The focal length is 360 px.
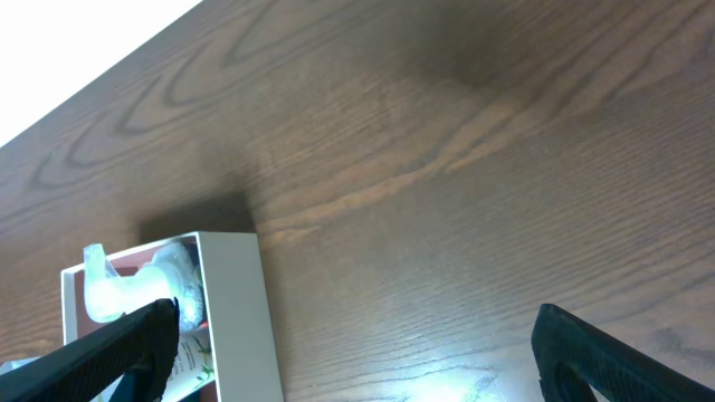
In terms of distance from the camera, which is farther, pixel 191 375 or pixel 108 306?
pixel 191 375

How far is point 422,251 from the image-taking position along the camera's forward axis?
0.342 m

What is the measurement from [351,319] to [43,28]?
515 mm

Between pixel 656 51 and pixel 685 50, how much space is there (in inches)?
0.72

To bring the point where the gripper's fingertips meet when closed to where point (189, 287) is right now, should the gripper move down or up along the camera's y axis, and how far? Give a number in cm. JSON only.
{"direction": "down", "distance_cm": 4.0}

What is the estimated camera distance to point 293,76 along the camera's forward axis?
16.18 inches

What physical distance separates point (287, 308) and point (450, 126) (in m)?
0.250

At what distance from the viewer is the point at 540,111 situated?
1.041 feet

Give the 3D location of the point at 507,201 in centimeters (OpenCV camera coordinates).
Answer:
(13.6, 0.2, 32.0)

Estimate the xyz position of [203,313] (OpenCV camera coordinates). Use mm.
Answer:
(-130, 98, 311)

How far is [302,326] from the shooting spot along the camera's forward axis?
14.87 inches

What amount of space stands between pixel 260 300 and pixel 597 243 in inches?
12.43

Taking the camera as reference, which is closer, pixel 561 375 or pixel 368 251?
pixel 561 375

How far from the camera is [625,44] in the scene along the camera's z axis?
0.982 feet

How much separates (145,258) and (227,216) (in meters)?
0.094

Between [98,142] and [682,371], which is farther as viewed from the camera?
[98,142]

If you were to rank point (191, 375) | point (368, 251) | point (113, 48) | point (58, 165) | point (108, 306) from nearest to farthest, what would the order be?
point (108, 306)
point (191, 375)
point (368, 251)
point (113, 48)
point (58, 165)

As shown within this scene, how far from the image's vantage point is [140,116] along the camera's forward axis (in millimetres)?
491

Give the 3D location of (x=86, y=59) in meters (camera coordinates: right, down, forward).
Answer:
(-0.374, -0.195, 0.501)

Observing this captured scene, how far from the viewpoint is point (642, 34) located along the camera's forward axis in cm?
29.6

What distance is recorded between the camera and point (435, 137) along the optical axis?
0.348 meters

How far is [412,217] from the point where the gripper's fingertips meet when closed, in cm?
26.0

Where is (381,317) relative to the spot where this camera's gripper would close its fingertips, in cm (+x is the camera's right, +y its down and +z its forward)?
(2.7, 7.9, 25.4)

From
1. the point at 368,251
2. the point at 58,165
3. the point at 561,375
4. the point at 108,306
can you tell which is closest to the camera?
the point at 561,375

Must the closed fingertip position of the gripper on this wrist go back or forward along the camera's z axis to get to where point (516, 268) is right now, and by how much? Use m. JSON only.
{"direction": "forward", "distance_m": 0.218}

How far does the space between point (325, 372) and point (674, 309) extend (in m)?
0.300

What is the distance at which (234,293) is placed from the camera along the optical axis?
0.345 m
